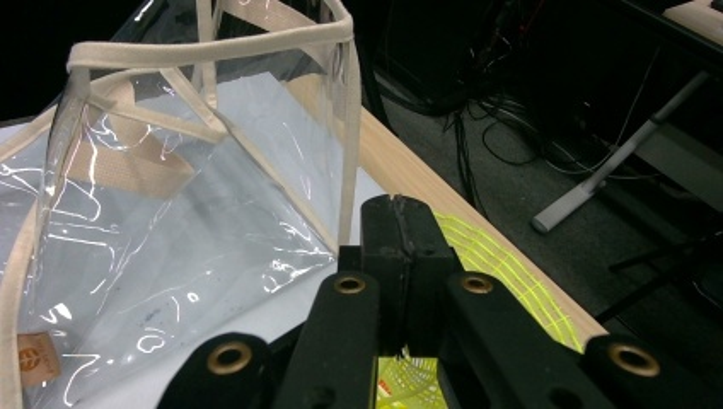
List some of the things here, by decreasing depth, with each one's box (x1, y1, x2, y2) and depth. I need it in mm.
- black cable: [377, 82, 445, 116]; 1626 mm
- black cable: [452, 111, 489, 220]; 1402 mm

